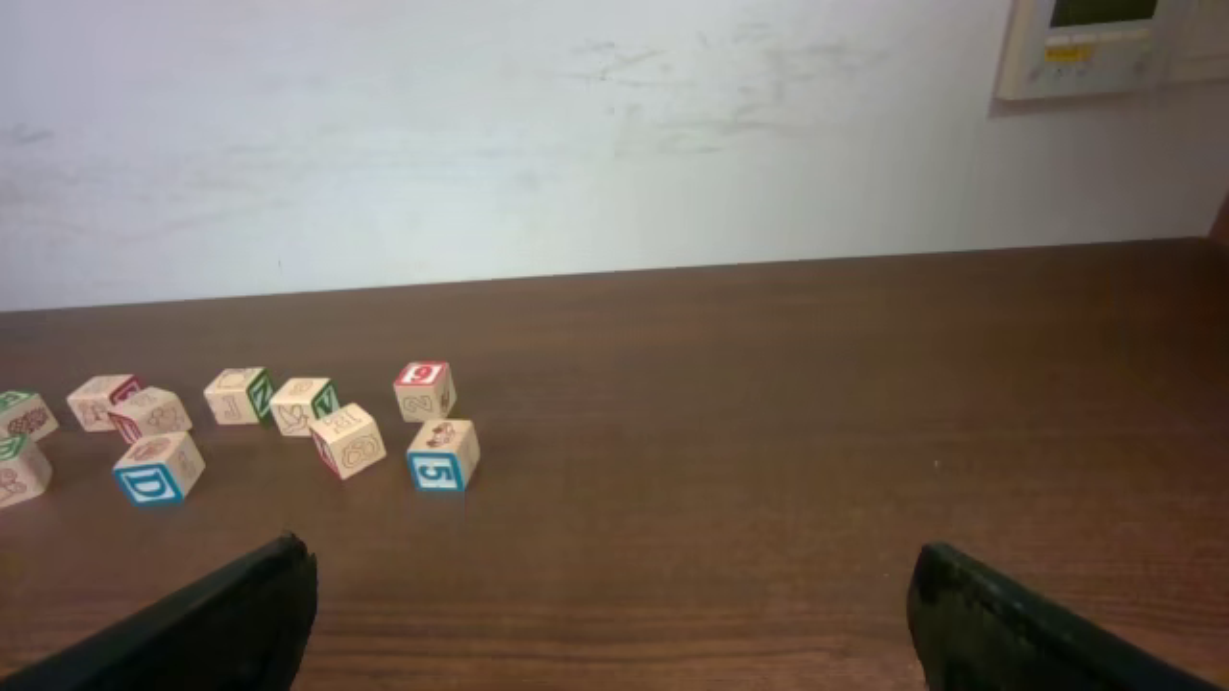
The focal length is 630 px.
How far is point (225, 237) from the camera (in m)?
0.619
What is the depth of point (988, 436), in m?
0.373
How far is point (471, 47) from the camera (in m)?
0.535
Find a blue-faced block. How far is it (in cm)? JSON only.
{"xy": [158, 467], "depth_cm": 36.3}
